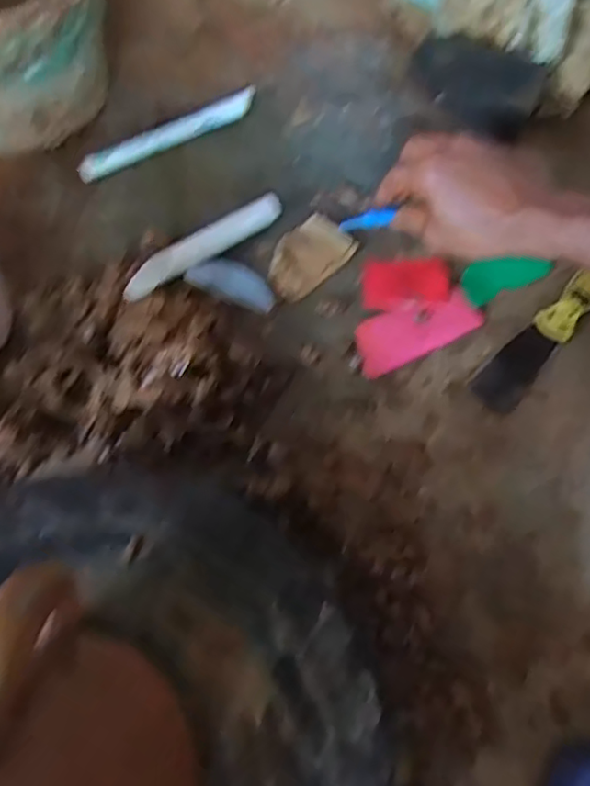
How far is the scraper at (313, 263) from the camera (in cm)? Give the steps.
Opposite edges: (276, 294), (349, 234)
Real size ~ 8.4 cm
Size in pixels = sqrt((349 - 276)**2 + (294 - 234)**2) = 94 px
Focal length ~ 620 px
Depth = focal length * real size / size in pixels = 620 * 8.4 / 94 = 55.4 cm
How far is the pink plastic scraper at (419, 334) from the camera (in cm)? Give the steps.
Opposite edges: (361, 367), (483, 314)
Real size ~ 11.4 cm
Size in pixels = sqrt((483 - 361)**2 + (367 - 314)**2) = 133 px
Depth = focal length * real size / size in pixels = 620 * 11.4 / 133 = 53.1 cm
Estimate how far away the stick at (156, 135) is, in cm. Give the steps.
Opposite edges: (78, 174), (253, 98)
Real size ~ 18.2 cm
Size in pixels = sqrt((253 - 78)**2 + (174 - 98)**2) = 191 px
Depth = focal length * real size / size in pixels = 620 * 18.2 / 191 = 59.1 cm
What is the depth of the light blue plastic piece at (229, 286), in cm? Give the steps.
Opposite edges: (187, 270), (273, 306)
Real size ~ 8.1 cm
Size in pixels = sqrt((273 - 187)**2 + (306 - 270)**2) = 93 px
Depth = focal length * real size / size in pixels = 620 * 8.1 / 93 = 54.0 cm
